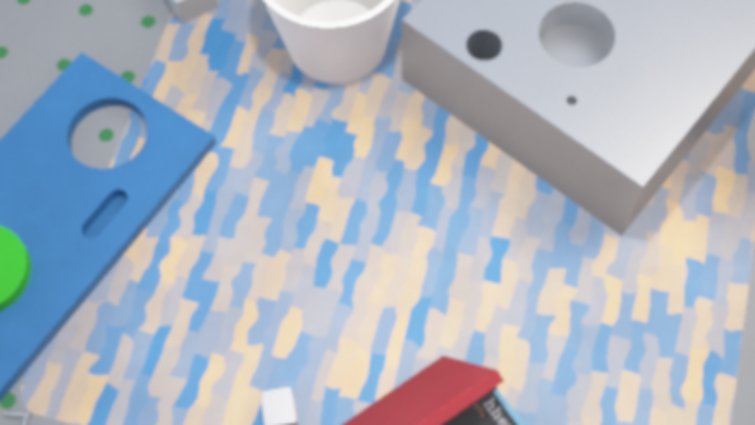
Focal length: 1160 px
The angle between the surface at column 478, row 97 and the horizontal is 90°.
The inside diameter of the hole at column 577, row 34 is 4.4 centimetres.
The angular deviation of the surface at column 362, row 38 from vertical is 9°.
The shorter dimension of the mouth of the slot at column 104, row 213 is 1.2 centimetres.
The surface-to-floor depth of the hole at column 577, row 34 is 2.4 centimetres.
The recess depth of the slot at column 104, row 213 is 0.9 centimetres.
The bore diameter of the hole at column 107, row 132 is 4.9 centimetres.
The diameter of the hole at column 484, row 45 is 2.1 centimetres.
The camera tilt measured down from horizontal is 66°.
